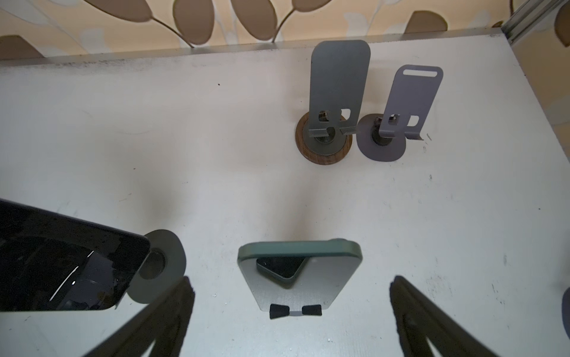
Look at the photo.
The gripper tips — how far from the phone located at column 299, row 249 in m? Roughly is fine.

0.02m

